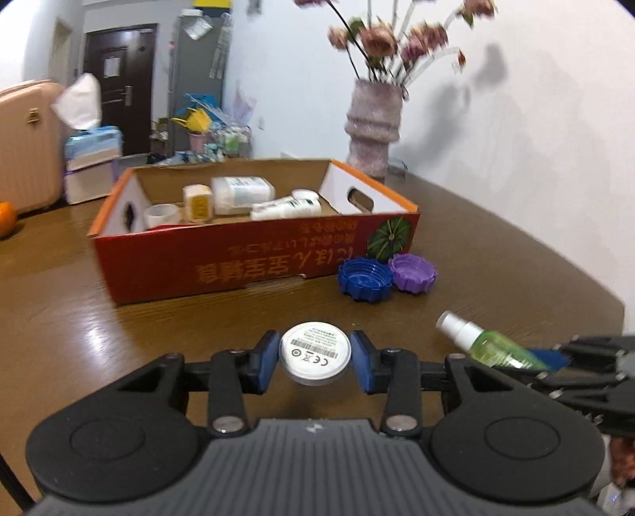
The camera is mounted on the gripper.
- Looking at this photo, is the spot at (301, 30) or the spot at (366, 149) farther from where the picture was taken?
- The spot at (301, 30), I'd say.
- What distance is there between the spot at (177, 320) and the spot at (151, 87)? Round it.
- My estimate is 467 centimeters.
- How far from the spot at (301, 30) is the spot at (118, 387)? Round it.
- About 169 centimeters.
